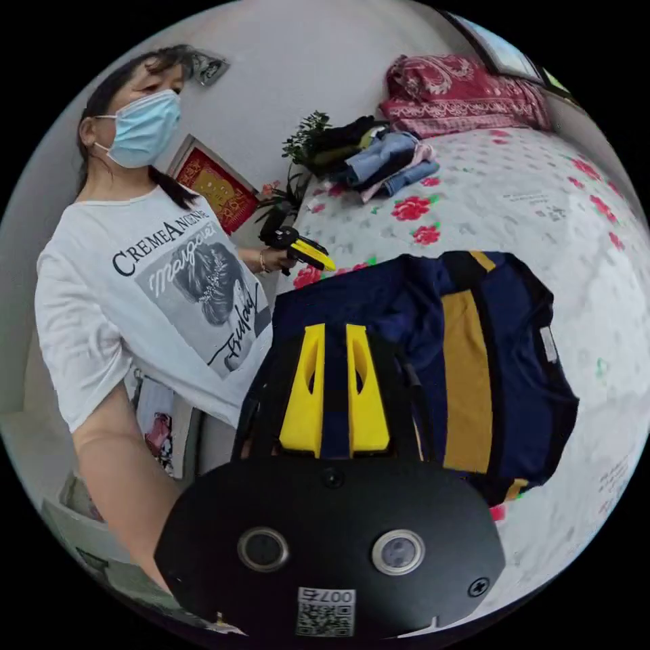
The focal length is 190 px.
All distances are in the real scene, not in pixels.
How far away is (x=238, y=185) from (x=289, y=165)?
73.8cm

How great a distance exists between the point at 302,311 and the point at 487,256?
466 millimetres

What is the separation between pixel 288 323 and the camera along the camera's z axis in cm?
53.3

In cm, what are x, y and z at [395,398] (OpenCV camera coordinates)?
(2.8, 2.7, 7.1)

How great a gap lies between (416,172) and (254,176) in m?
1.491

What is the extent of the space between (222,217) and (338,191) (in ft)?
5.991

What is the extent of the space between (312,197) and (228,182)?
134.7cm

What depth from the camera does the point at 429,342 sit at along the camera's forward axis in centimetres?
30.0

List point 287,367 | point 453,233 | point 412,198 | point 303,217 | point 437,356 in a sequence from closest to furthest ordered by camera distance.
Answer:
1. point 287,367
2. point 437,356
3. point 453,233
4. point 412,198
5. point 303,217

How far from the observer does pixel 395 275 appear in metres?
0.397

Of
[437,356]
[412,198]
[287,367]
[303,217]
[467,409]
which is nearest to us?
[287,367]

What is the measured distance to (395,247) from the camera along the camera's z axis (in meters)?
0.440

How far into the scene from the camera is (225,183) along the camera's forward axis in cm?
146.7

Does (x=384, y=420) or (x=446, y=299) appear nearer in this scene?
(x=384, y=420)

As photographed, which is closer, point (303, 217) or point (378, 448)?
point (378, 448)

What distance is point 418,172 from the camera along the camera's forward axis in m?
0.472

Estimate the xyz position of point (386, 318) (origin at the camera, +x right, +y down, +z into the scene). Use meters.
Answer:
(0.116, -0.026, 0.348)

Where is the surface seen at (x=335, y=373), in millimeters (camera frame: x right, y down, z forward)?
(19, 83, 376)

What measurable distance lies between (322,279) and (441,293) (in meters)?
0.322

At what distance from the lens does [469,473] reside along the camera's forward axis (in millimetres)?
178

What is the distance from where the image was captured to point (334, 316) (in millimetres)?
444

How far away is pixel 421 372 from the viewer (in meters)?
0.287

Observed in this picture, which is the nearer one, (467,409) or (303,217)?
(467,409)
